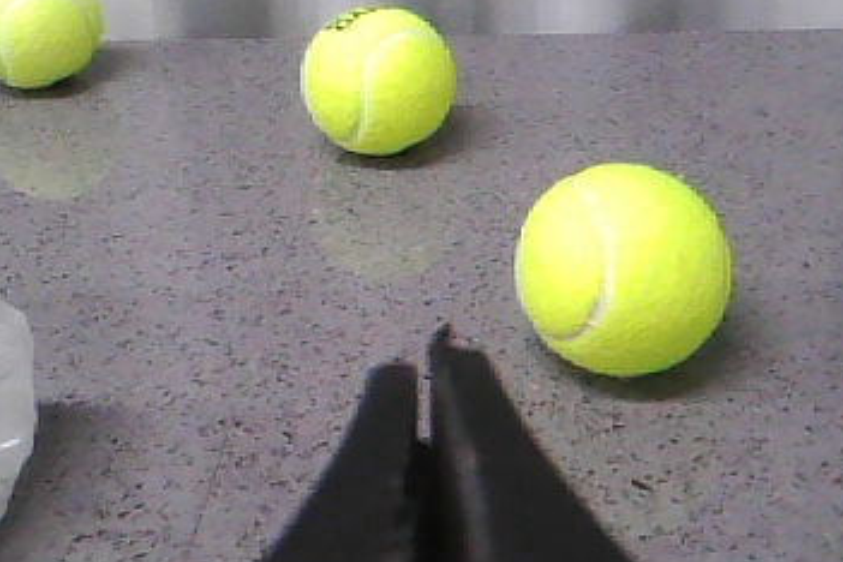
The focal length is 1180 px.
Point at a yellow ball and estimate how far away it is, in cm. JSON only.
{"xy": [378, 70], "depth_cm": 50.2}
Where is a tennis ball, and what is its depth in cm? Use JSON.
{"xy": [623, 258], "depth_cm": 35.2}
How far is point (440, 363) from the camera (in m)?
0.112
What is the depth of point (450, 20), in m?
0.707
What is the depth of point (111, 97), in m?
0.618
